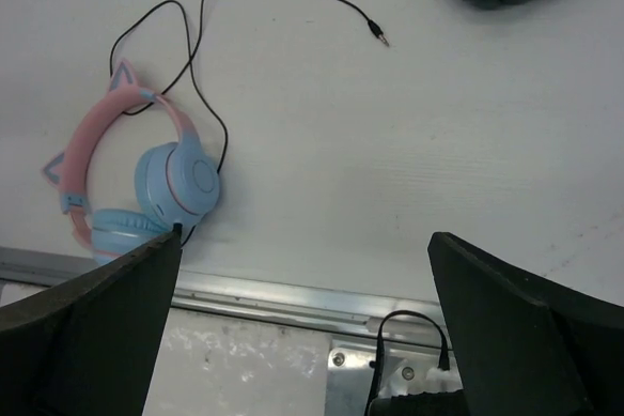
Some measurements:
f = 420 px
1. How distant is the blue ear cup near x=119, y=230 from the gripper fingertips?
~29.6cm.
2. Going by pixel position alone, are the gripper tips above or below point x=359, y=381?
Above.
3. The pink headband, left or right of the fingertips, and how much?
Left 27.4cm.
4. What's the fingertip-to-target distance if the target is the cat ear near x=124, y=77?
~40.2cm.
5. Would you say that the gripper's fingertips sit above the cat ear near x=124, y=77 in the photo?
No.
